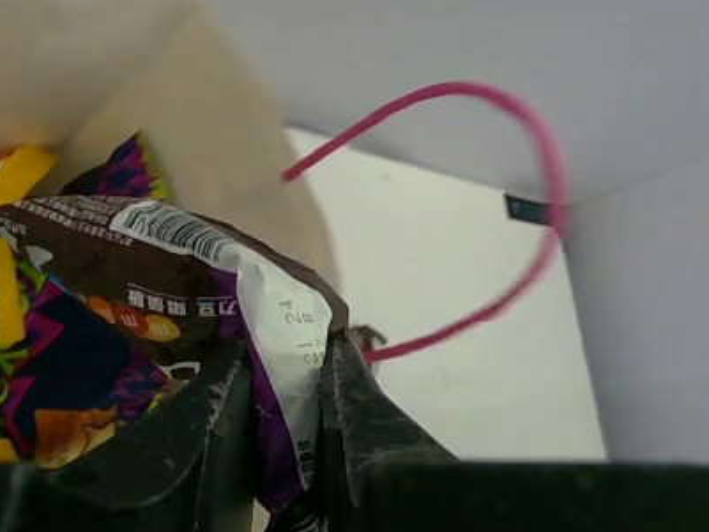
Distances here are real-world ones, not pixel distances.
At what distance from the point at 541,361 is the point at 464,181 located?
0.226m

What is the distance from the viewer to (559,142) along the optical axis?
758 millimetres

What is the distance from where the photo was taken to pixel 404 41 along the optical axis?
54.1cm

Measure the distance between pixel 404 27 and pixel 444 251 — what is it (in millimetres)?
281

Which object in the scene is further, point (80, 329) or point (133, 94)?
point (80, 329)

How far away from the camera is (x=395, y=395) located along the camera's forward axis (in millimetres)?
637

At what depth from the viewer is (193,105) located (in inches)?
10.89

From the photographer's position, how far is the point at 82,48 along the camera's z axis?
0.807ft

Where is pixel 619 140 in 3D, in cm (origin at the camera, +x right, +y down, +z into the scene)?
(28.9, -13.7, 77.3)

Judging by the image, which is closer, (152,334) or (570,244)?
(152,334)

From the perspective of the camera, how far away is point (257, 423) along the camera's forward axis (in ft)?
0.392

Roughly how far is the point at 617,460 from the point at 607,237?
288mm

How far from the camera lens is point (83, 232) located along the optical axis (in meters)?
0.164

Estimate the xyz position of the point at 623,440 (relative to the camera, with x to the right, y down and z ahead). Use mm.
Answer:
(342, 223, 896)

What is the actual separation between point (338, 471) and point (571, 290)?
0.928 m

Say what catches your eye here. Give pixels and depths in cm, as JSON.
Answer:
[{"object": "brown-purple packet", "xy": [163, 251], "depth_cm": 14.9}]

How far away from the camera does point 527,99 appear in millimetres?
658

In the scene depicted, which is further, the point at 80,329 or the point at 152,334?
the point at 80,329
